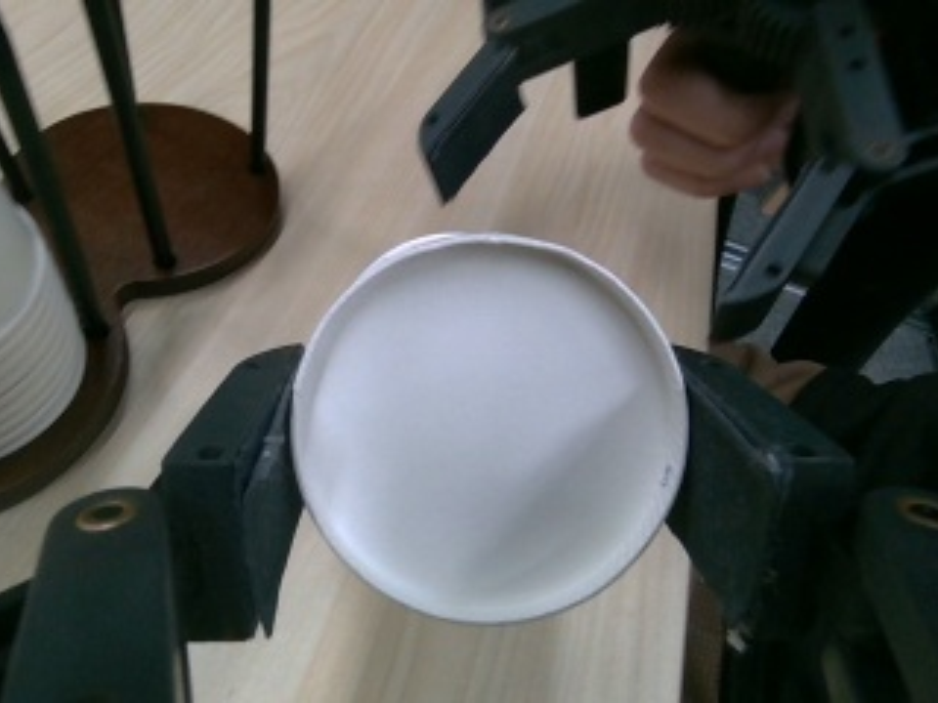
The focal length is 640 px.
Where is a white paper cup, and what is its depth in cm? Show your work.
Pixel: (490, 411)
Edges: (294, 429), (684, 429)
Size in pixels = 684 - 294 = 390 px
True size ≈ 5.1 cm
Depth = focal length × true size / size in pixels = 640 × 5.1 / 390 = 8.4 cm
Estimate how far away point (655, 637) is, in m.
0.200
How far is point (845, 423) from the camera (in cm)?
31.2
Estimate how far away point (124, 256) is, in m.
0.237
